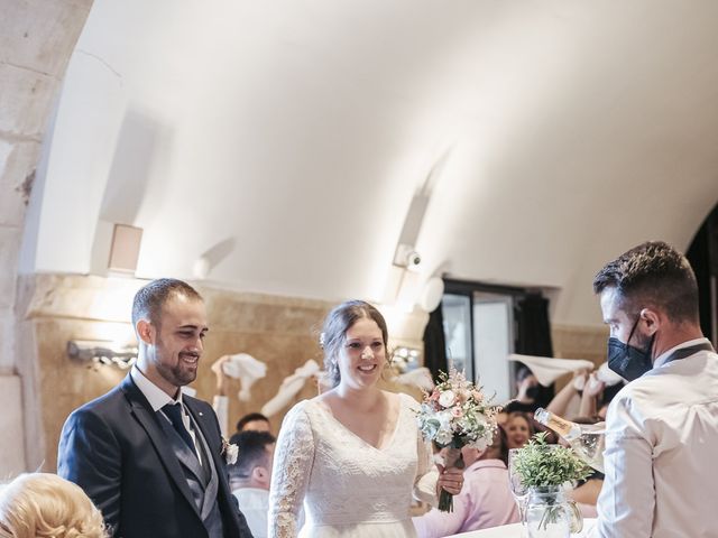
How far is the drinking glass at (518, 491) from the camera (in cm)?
318.4
